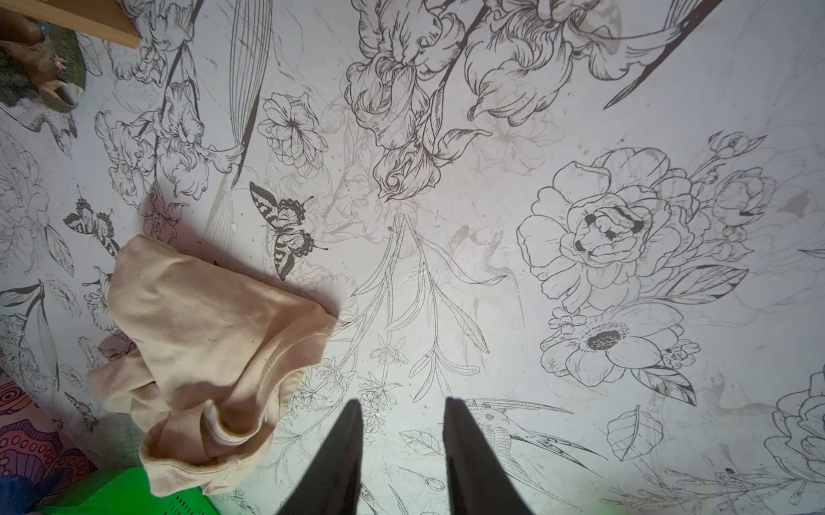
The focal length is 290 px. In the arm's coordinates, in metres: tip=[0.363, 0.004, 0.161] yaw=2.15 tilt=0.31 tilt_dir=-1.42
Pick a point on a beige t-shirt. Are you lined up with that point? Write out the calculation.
Beige t-shirt: at (209, 356)
Going straight down, the gripper lands at: (460, 256)
Offset right in the picture ≈ -0.217 m
Offset up in the picture ≈ -0.097 m
Picture right, in the arm's axes = (cos(yaw), sin(yaw)) = (cos(2.15), sin(2.15)) = (-0.547, 0.837)
Picture up, in the arm's axes = (-sin(yaw), cos(yaw)) = (-0.837, -0.547)
Move = offset right × picture right + offset up × picture up = -0.217 × (-0.547, 0.837) + (-0.097) × (-0.837, -0.547) = (0.200, -0.129) m
Goal = tip + move = (0.363, 0.004) + (0.200, -0.129) = (0.563, -0.125) m
Length of the move = √(0.200² + (-0.129)²) = 0.238 m
Lined up (within 0.02 m)? 0.238 ≥ 0.02, so no
